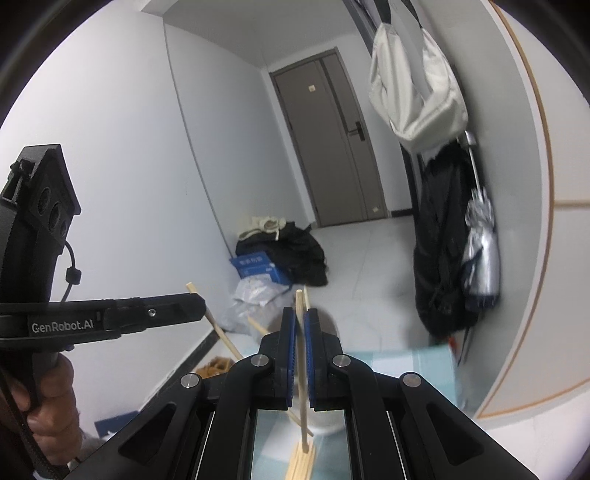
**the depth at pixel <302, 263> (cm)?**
139.2 cm

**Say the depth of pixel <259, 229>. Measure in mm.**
1449 mm

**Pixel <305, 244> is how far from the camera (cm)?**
140.5 cm

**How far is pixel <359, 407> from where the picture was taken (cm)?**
5.3 cm

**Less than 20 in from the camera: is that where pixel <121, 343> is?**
nope

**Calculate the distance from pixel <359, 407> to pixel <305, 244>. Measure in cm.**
135.7 cm

